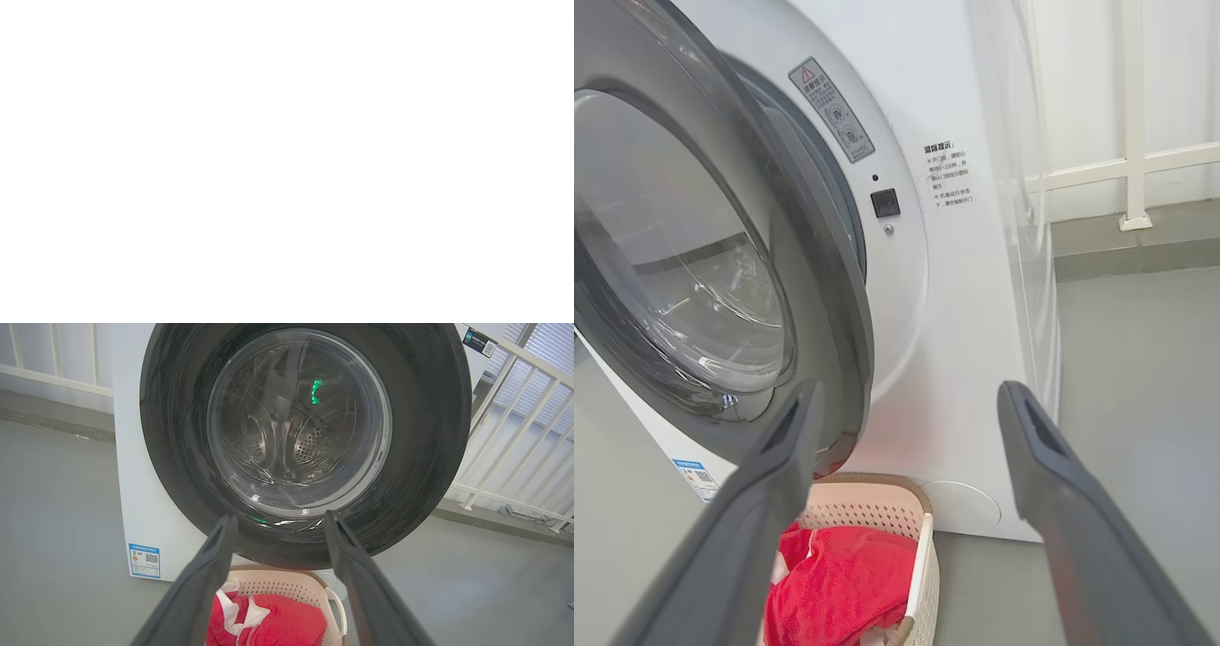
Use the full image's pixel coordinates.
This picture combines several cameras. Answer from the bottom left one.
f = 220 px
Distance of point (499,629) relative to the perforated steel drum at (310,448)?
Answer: About 35.1 inches, straight-line.
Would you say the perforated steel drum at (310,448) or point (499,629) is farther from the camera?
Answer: Point (499,629) is the more distant one.
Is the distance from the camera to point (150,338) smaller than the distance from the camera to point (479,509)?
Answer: Yes.
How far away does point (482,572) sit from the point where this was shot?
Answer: Around 36.7 inches.
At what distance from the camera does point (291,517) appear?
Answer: Depth: 16.3 inches.
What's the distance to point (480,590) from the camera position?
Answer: Point (480,590) sits about 32.3 inches away.
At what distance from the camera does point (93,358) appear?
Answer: Roughly 31.5 inches from the viewpoint.
